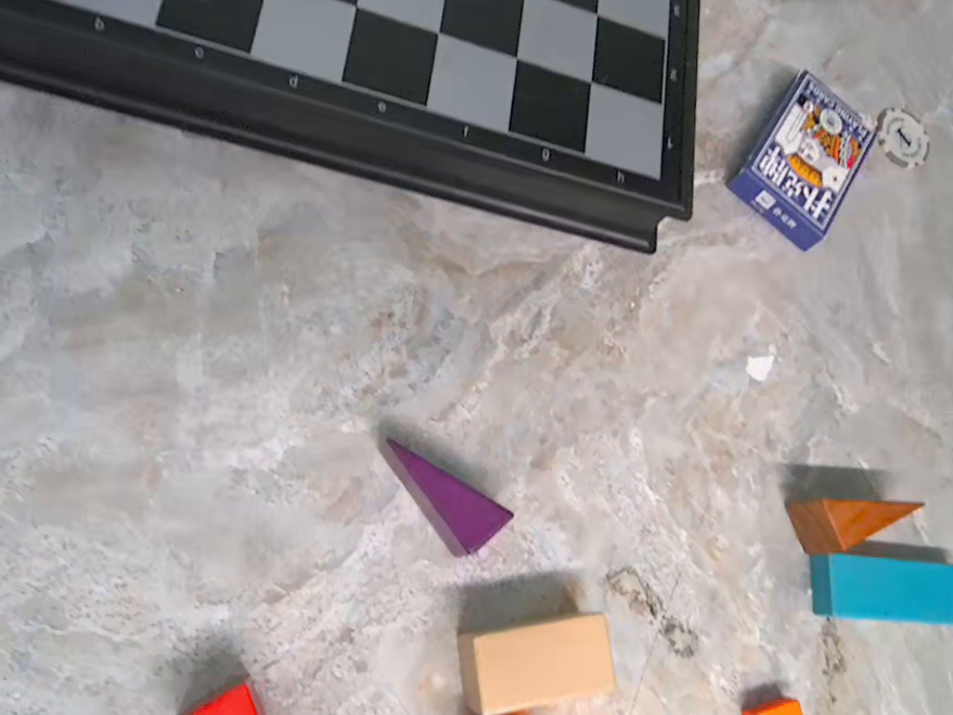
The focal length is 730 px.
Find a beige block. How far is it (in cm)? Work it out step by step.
Pixel: (533, 664)
Opposite edges: (463, 679), (611, 651)
Size in the image = sqrt((611 - 463)**2 + (679 - 651)**2) = 151 px
Physical size ~ 6.3 cm
Depth = focal length * physical size / size in the image = 730 * 6.3 / 151 = 30.5 cm
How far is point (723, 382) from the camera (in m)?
0.39
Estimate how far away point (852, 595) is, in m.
0.36
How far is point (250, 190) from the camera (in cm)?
34.5
